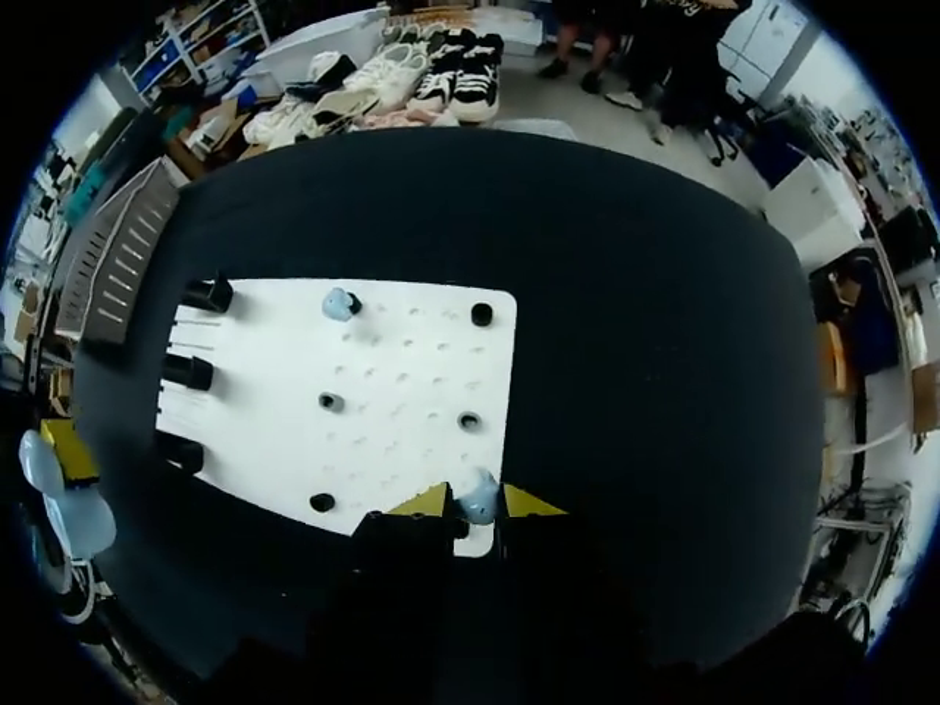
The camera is 17.8 cm above the tabletop.
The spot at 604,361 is 0.0 cm above the tabletop.
